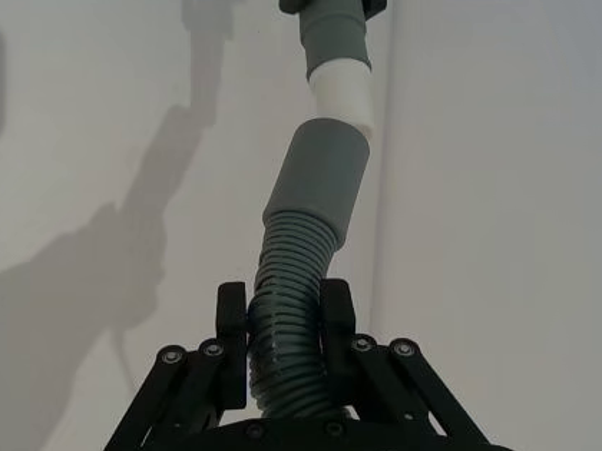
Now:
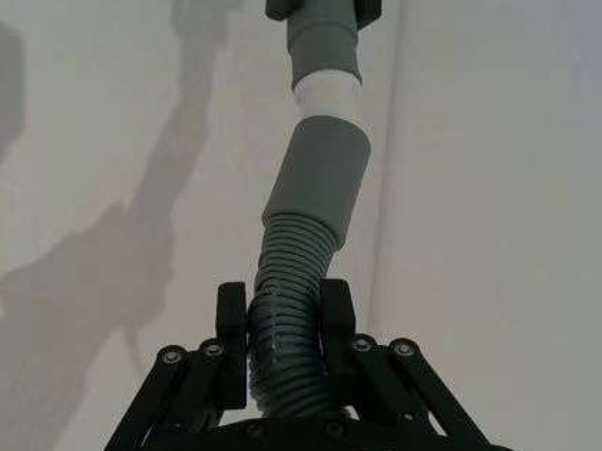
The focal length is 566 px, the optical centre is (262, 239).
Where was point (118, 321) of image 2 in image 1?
[108, 321]
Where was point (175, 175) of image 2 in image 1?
[171, 175]
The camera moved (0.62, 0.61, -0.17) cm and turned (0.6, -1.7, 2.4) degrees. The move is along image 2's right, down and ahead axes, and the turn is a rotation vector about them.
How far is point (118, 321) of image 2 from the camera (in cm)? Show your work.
Match in image 1: (108, 321)
Lens distortion: small
With the camera's turn undone = (108, 321) rotated by (-0.6, 1.7, -2.4) degrees = (129, 332)
Shift in x = 129 - 118 = 11 px
Pixels from centre = 129 - 262 = -133 px
Depth = (focal length · move right - pixels from centre · move ahead) / shift = (566 · 0.62 - (-133) · (-0.17)) / 11 = (350.92 - 22.61) / 11 = 328.31 / 11 = 29.8 cm
